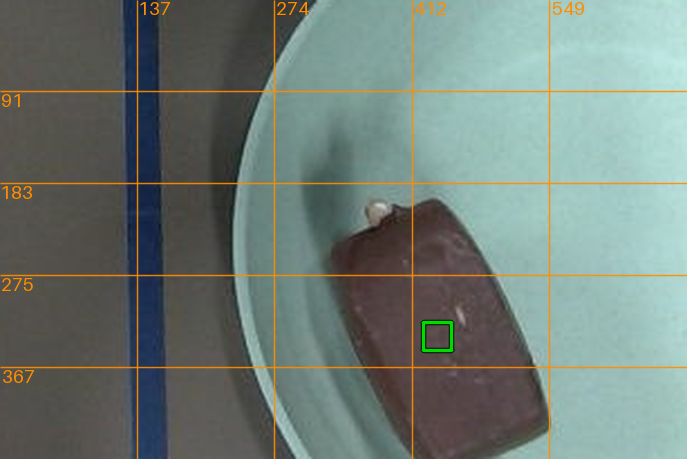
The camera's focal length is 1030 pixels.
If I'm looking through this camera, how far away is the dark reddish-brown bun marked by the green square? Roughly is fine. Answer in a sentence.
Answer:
It's 24 cm away.
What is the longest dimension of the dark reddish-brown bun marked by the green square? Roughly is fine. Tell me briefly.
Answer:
around 7 cm
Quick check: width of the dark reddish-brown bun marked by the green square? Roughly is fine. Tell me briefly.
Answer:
Close to 4 cm.
